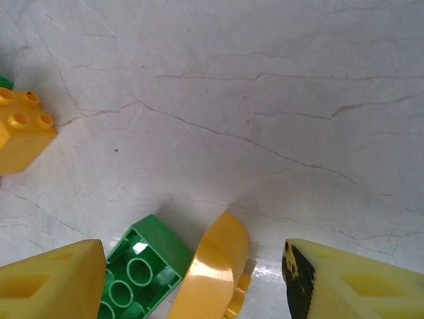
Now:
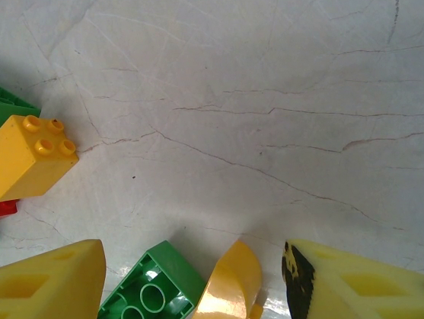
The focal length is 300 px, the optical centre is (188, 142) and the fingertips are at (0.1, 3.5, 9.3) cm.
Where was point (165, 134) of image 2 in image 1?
[147, 104]
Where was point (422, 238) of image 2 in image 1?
[410, 203]
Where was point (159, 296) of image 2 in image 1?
[146, 270]
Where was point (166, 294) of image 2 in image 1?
[153, 268]
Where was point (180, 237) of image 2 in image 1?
[166, 210]
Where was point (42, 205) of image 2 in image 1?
[22, 182]
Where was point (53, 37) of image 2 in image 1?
[21, 0]
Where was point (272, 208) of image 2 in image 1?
[260, 178]
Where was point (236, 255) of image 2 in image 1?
[223, 227]
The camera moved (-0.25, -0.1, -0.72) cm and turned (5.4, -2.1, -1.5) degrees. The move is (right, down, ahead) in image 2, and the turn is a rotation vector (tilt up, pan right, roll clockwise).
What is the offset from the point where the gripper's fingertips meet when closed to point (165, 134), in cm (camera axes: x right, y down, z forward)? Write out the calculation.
Same point in image 1: (147, 104)
Lens distortion: small
With the camera's turn undone = (147, 104) rotated by (-5.4, 2.1, 1.5) degrees = (159, 132)
Parallax in x = 159 - 165 = -6 px, too small to triangulate
Depth ≈ 15.9 cm
Right of the camera = (x - centre x) * depth / focal length = (165 - 188) * 15.9 / 300 = -1.2 cm
Down from the camera = (y - centre y) * depth / focal length = (134 - 142) * 15.9 / 300 = -0.4 cm
Offset = (right, down, depth) - fingertips = (-1.2, -0.4, 15.9) - (0.1, 3.5, 9.3) = (-1.3, -3.9, 6.6) cm
Between the fingers? no
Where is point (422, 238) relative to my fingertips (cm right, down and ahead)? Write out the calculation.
Same point in image 1: (410, 203)
Lens distortion: small
With the camera's turn undone = (410, 203) rotated by (-5.4, 2.1, 1.5) degrees = (431, 242)
Parallax in x = 431 - 422 = 9 px, too small to triangulate
Depth ≈ 11.4 cm
Right of the camera = (x - centre x) * depth / focal length = (422 - 188) * 11.4 / 300 = 8.9 cm
Down from the camera = (y - centre y) * depth / focal length = (238 - 142) * 11.4 / 300 = 3.6 cm
Offset = (right, down, depth) - fingertips = (8.9, 3.6, 11.4) - (0.1, 3.5, 9.3) = (8.8, 0.1, 2.1) cm
Between the fingers? no
